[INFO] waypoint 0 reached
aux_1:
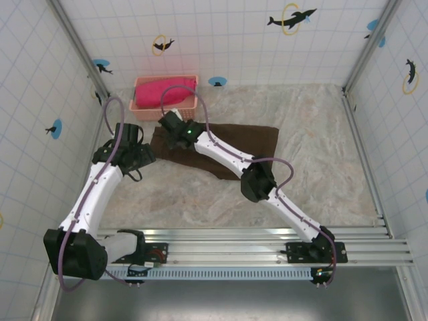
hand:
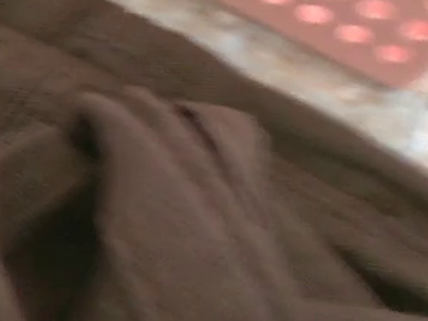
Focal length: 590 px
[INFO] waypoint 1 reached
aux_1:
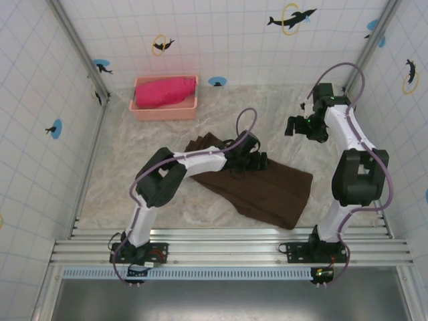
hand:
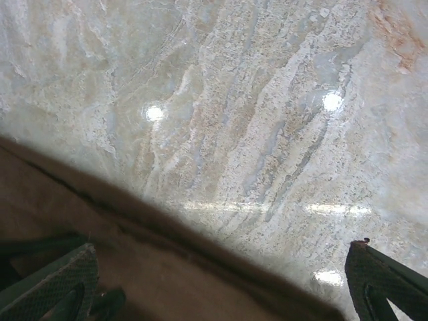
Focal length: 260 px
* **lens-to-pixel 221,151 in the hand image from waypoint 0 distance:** 149 millimeters
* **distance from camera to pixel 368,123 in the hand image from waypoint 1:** 185 millimeters
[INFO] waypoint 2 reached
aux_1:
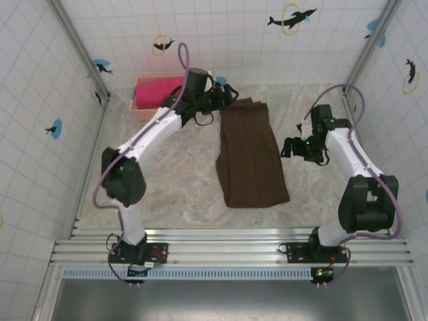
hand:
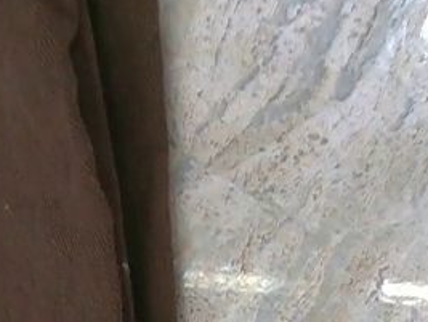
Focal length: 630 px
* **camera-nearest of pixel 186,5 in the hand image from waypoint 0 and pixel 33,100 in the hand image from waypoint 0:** Pixel 33,100 in the hand image from waypoint 0
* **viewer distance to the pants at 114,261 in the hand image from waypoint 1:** 247 millimeters
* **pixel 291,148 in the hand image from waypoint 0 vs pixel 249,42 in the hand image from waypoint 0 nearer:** Pixel 291,148 in the hand image from waypoint 0
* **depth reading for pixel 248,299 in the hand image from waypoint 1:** 225 millimeters
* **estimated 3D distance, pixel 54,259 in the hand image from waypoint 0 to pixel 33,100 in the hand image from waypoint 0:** 45 millimeters
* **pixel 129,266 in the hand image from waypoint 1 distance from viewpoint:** 245 millimeters
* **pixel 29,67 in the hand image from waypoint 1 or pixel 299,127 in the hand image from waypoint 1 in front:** Pixel 299,127 in the hand image from waypoint 1
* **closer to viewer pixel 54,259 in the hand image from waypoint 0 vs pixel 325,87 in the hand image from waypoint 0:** Pixel 54,259 in the hand image from waypoint 0
